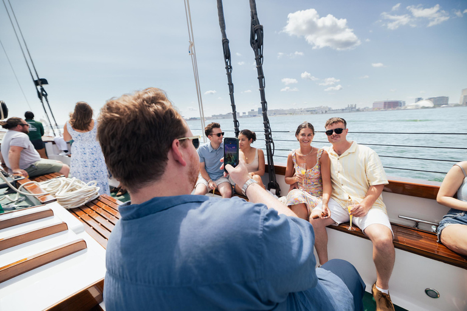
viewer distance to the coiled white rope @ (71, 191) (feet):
7.7
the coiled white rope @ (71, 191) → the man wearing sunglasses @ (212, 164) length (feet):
5.0
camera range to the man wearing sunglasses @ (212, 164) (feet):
10.4
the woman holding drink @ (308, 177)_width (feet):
1.5
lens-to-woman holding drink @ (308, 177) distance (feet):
8.1
